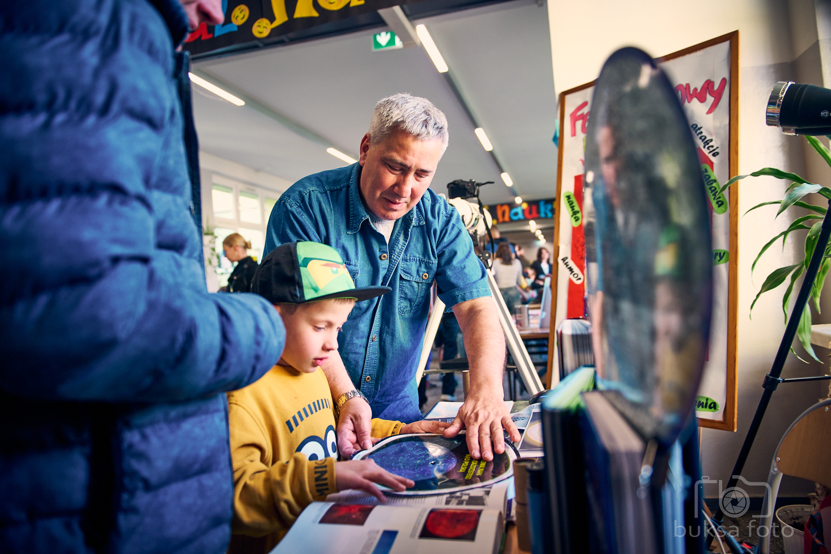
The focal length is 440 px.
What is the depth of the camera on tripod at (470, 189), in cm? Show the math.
Edges: (448, 183), (494, 183)
Real size ≈ 23.0 cm
Size in pixels = 494 - 448 = 46 px
Distance from the camera = focal length · real size / size in pixels = 440 · 23.0 / 46 = 220.0 cm
